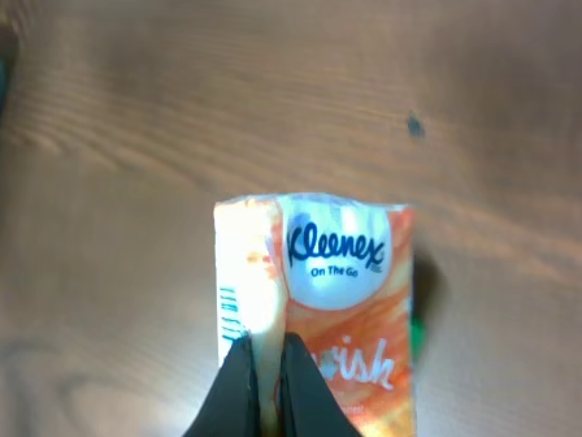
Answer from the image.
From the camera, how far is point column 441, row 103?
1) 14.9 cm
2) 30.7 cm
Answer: 2) 30.7 cm
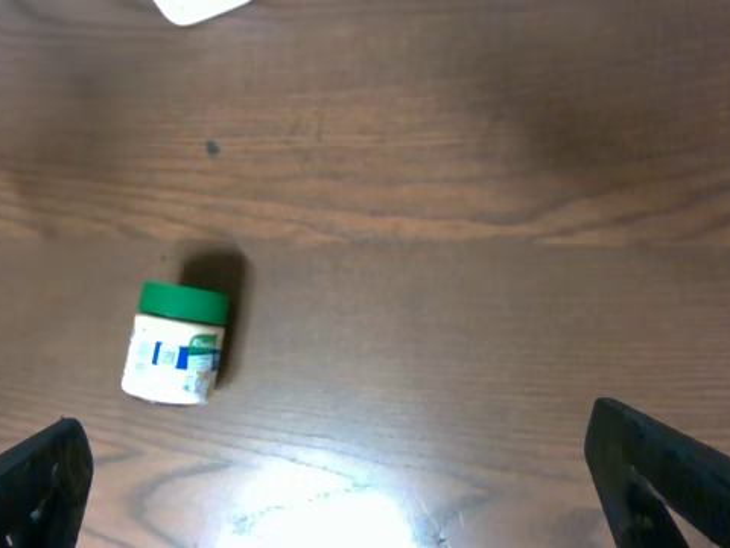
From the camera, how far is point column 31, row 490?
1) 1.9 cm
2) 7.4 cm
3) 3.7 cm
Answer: 2) 7.4 cm
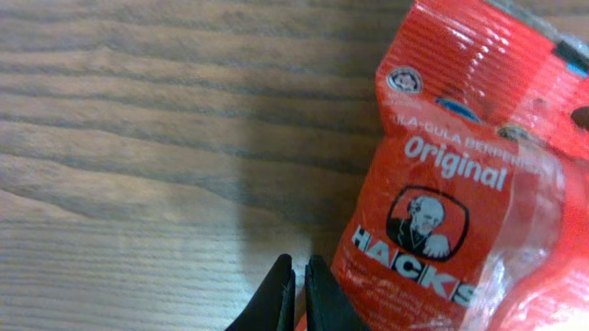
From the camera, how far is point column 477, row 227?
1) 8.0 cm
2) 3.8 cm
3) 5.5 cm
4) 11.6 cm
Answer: 1) 8.0 cm
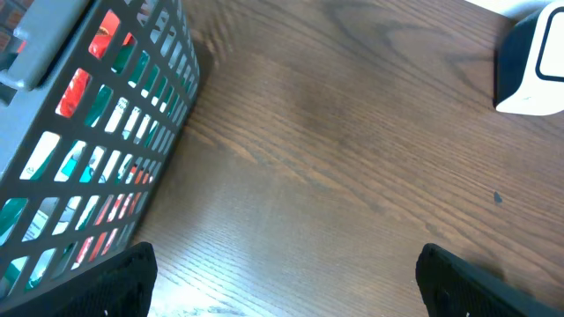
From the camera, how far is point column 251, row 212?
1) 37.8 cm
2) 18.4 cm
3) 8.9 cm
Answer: 1) 37.8 cm
